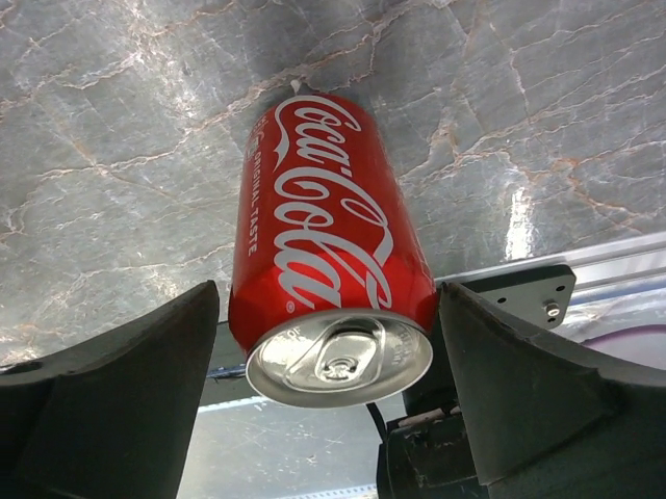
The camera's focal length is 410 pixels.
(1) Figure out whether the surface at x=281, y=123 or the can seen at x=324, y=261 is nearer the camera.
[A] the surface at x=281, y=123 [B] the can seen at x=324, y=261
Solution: B
